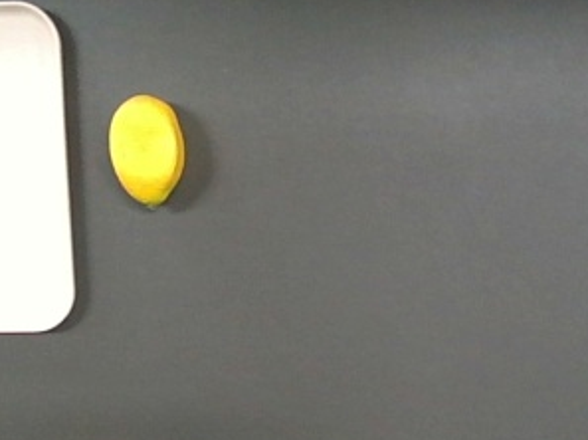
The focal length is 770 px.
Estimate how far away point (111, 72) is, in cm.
62.1
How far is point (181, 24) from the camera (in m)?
0.616
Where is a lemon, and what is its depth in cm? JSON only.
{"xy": [147, 147], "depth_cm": 59.1}
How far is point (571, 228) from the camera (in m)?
0.632
